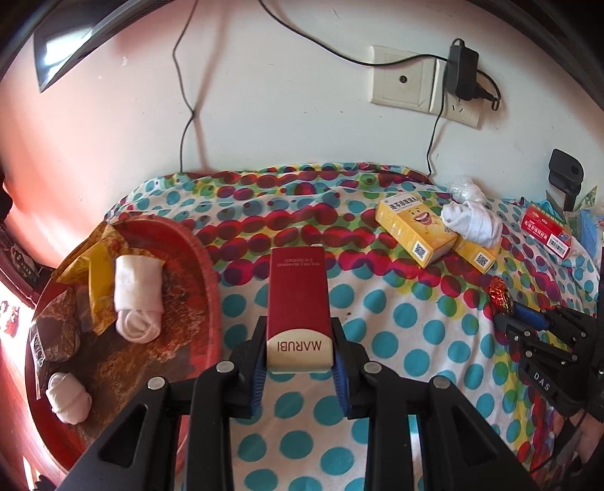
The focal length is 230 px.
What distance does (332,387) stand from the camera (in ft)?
0.519

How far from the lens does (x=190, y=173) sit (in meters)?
0.348

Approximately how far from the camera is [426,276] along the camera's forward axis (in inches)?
8.45

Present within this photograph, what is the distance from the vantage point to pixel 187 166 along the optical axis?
36.1 centimetres

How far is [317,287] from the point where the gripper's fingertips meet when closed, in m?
0.030

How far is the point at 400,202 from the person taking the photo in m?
0.245

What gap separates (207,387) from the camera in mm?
64

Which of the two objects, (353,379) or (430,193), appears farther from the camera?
(430,193)

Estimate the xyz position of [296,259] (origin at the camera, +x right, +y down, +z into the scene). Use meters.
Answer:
(-0.001, 0.000, 0.122)

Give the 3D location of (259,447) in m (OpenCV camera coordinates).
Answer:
(-0.029, 0.139, 0.128)

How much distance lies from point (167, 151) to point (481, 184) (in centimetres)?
56.5

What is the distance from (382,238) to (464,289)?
0.111 metres

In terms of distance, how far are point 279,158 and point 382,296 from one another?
260mm

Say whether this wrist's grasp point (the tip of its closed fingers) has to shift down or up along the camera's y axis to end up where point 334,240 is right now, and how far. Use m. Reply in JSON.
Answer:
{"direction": "up", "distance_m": 0.056}

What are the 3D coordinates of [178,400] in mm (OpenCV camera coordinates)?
(-42, 49, 62)

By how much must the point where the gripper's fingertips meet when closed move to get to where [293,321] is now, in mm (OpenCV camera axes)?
(-2, -7, -29)

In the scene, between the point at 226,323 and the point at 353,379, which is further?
the point at 226,323

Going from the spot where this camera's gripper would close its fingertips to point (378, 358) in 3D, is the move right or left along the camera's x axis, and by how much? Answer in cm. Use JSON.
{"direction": "right", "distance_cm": 6.6}

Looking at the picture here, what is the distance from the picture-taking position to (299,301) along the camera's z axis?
0.352 ft

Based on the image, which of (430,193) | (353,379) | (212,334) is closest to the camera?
(353,379)

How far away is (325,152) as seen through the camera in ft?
1.064

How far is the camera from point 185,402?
0.063 metres

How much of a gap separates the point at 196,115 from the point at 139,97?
0.402 feet

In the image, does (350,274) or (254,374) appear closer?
(254,374)

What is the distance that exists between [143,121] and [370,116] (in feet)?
1.229

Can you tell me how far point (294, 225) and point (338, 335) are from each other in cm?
18.1

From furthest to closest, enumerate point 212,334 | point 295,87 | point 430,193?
point 430,193
point 295,87
point 212,334
